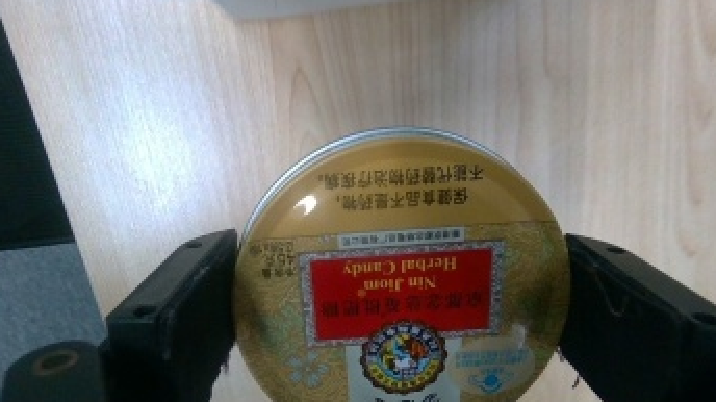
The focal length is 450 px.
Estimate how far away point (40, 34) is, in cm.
19.9
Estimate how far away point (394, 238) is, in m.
0.080
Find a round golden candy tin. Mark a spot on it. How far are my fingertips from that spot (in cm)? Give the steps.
Where the fingertips would meet: at (386, 274), depth ≈ 11.2 cm
Round golden candy tin: at (402, 271), depth ≈ 8.2 cm
Forward = object depth - fingertip depth = 8.2 - 11.2 = -3.0 cm
Right of the fingertips ≈ 0.1 cm
Down from the fingertips ≈ -0.3 cm
Straight-line distance = √(forward² + right² + down²) = √((-3.0)² + 0.1² + (-0.3)²) = 3.0 cm
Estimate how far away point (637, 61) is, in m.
0.238
